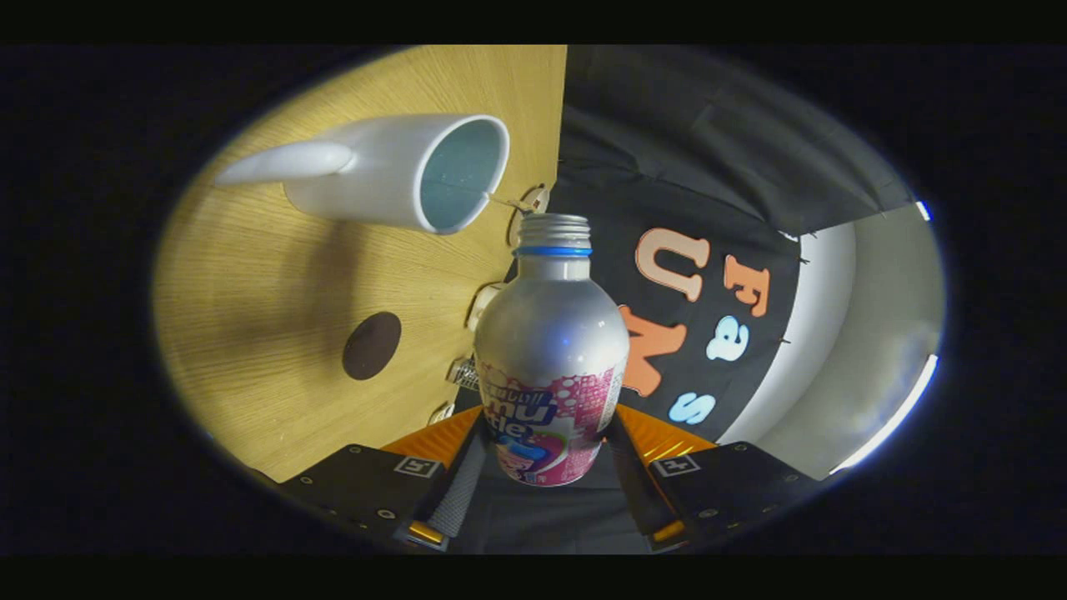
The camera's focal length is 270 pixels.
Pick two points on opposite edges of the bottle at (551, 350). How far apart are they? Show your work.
Real size ≈ 6.2 cm
Edges: (474, 350), (628, 350)
Size in pixels = 628 − 474 = 154 px
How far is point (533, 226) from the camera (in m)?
0.097
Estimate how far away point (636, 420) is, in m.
0.115
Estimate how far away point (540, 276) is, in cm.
10.2
